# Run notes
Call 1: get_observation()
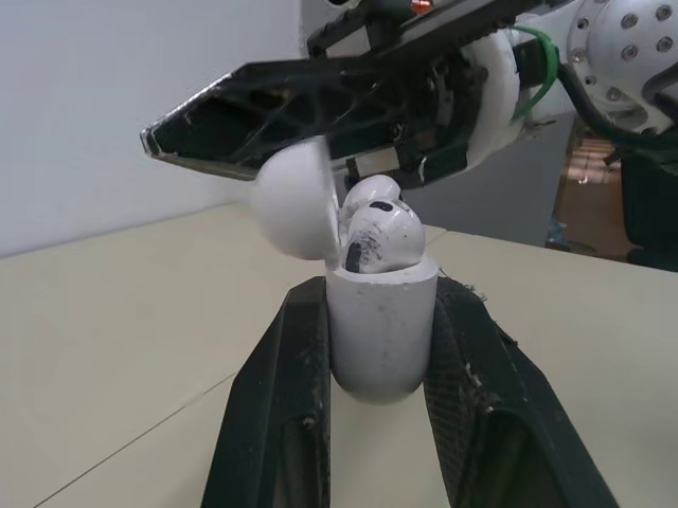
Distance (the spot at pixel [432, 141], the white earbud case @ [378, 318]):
9.5 centimetres
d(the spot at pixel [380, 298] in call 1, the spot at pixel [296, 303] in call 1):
1.8 centimetres
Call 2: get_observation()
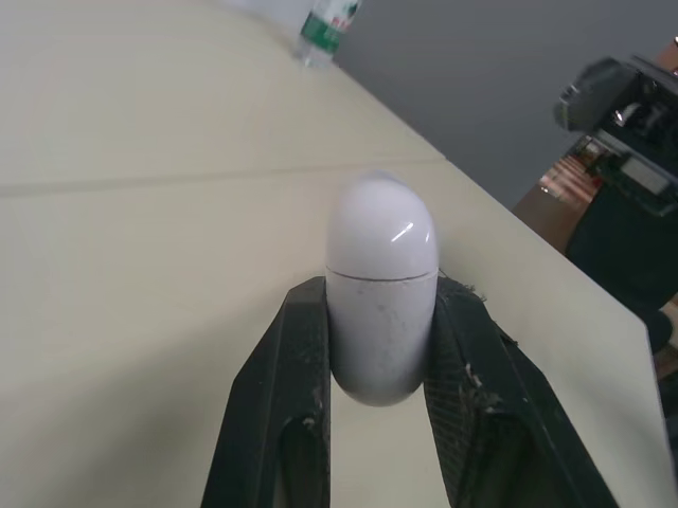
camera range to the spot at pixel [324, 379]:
6.2 centimetres
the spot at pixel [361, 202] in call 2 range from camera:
7.3 centimetres
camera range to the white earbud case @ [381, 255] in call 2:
7.1 centimetres
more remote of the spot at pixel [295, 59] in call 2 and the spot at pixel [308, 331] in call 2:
the spot at pixel [295, 59] in call 2
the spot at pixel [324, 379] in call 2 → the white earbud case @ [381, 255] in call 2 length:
2.2 centimetres
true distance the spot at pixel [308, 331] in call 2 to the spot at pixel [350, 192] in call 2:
2.6 centimetres
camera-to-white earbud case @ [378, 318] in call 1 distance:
7.1 centimetres
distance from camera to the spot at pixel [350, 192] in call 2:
7.5 centimetres
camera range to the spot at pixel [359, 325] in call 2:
7.3 centimetres
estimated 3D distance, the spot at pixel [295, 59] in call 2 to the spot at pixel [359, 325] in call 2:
69.4 centimetres
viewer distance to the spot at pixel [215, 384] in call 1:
29.9 centimetres
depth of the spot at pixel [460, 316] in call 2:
7.1 centimetres
